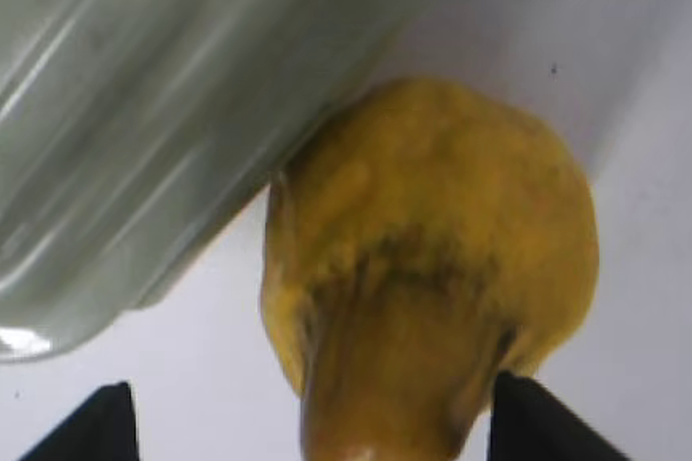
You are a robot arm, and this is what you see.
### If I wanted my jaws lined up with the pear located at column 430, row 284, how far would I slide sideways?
right 0.019 metres

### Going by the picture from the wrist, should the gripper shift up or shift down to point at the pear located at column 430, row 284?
up

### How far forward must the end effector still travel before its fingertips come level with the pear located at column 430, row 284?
0.014 metres

